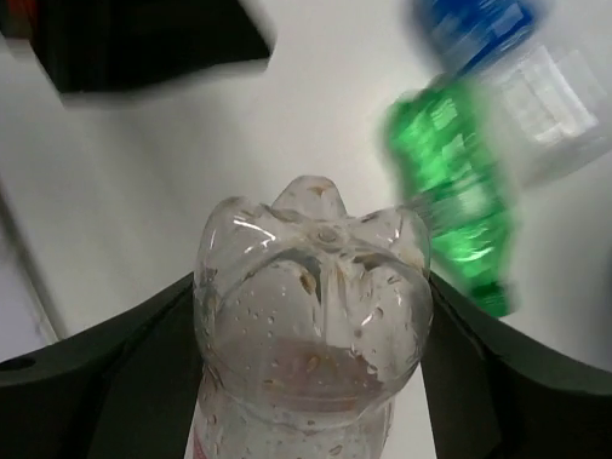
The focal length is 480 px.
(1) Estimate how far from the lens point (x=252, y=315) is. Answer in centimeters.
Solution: 11.0
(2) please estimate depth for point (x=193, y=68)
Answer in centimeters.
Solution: 17.9
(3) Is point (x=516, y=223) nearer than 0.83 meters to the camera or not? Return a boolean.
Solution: true
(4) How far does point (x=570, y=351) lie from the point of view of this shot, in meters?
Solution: 0.352
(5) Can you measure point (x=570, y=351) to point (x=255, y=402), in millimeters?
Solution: 323
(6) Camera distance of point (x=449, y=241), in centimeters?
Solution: 30.8
